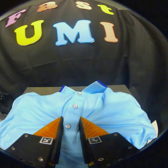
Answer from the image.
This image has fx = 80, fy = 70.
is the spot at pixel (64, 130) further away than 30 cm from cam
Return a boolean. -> False
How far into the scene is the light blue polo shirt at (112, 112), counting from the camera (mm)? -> Its depth is about 136 mm.
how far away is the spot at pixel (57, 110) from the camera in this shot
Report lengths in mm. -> Estimated at 140 mm.
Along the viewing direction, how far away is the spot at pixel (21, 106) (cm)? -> Maybe 13.6 cm.
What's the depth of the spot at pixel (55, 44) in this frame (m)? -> About 0.578 m.
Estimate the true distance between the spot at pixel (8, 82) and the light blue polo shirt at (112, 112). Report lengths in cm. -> Roughly 101.6 cm in a straight line.
